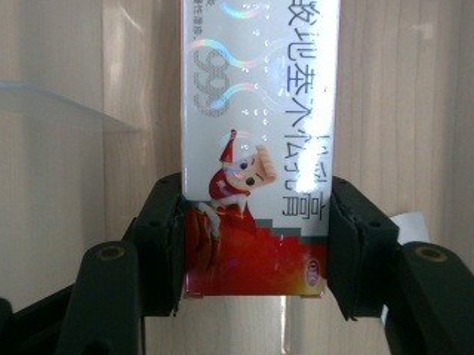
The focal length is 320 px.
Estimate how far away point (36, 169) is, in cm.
14.5
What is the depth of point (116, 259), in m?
0.062
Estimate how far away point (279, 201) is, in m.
0.074
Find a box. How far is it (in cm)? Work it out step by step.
Location: (259, 46)
Opposite edges: (182, 147), (331, 147)
Size in the image = 331 - 182 = 149 px
Actual size: about 3.4 cm
Distance from the camera = focal length * actual size / size in the image = 320 * 3.4 / 149 = 7.3 cm
